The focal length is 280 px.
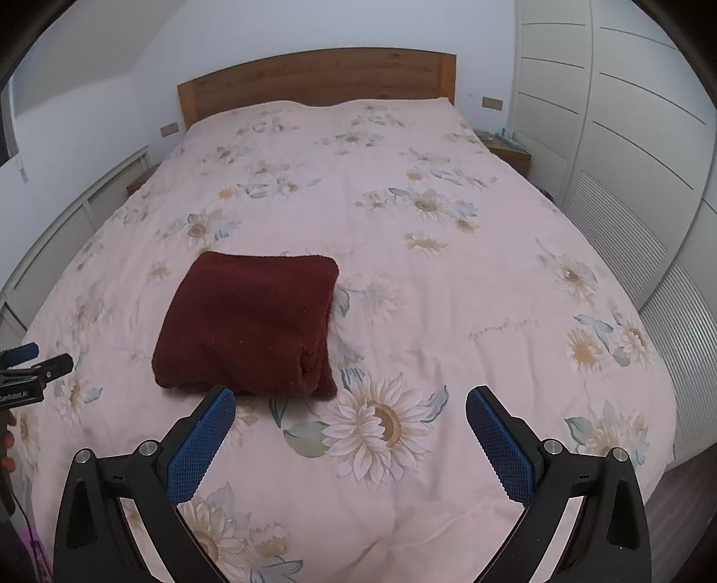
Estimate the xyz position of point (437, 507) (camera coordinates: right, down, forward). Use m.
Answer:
(0.090, 0.215, 0.230)

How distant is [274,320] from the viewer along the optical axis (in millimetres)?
315

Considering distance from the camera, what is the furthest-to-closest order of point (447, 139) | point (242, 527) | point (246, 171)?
point (447, 139), point (246, 171), point (242, 527)

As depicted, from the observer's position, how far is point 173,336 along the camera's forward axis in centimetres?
30.5

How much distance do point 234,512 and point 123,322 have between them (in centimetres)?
41.4

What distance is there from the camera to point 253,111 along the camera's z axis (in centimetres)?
118.0

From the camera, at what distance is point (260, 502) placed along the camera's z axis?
0.24 metres

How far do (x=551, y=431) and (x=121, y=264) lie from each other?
938 millimetres

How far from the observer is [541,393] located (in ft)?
1.00

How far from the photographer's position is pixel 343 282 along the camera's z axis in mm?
450

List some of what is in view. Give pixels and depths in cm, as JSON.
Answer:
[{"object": "dark red fuzzy garment", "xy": [251, 327], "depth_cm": 31.3}, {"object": "nightstand", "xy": [505, 150], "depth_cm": 134.8}, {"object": "flowered bedspread", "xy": [448, 278], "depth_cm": 44.7}]

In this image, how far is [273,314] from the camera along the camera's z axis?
1.045 ft

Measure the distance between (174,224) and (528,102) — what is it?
82.19 inches

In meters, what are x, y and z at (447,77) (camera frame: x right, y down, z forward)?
(0.599, -1.467, 1.252)

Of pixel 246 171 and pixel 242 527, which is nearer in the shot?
pixel 242 527

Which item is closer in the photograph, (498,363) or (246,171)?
(498,363)

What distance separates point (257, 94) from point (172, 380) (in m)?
1.80

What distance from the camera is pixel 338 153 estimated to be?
89.1 centimetres
